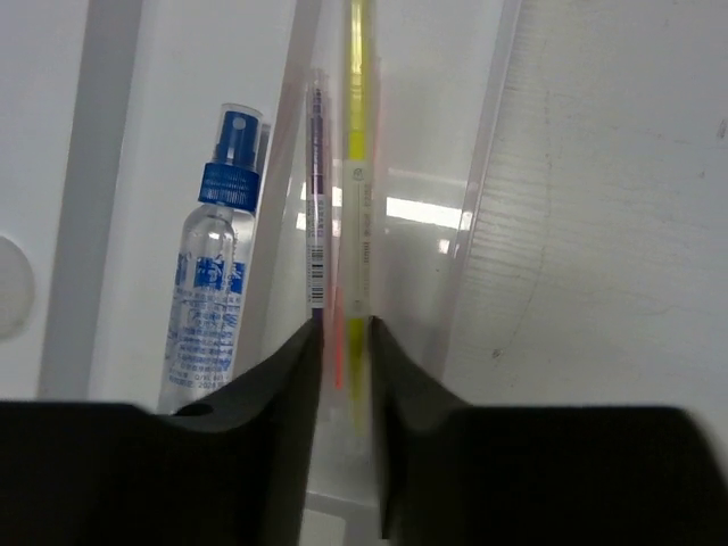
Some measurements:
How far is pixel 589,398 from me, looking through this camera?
Roughly 193 mm from the viewpoint.
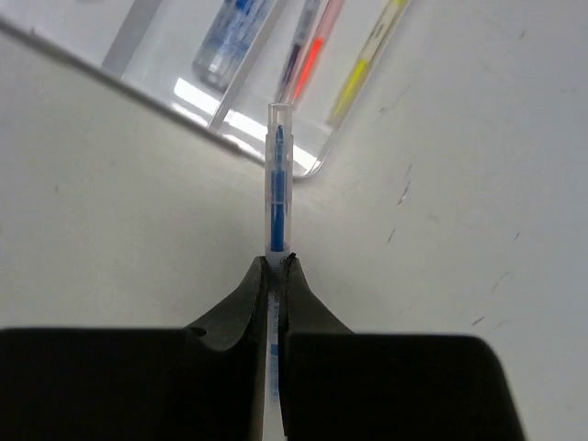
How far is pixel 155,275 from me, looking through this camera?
Roughly 279 mm from the viewpoint.
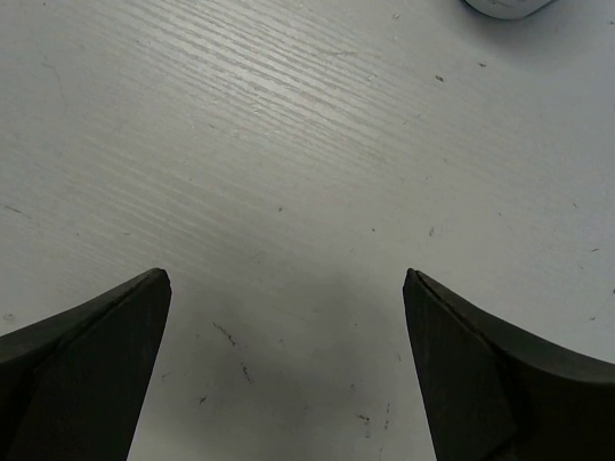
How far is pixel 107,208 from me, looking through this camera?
Roughly 207 mm from the viewpoint.
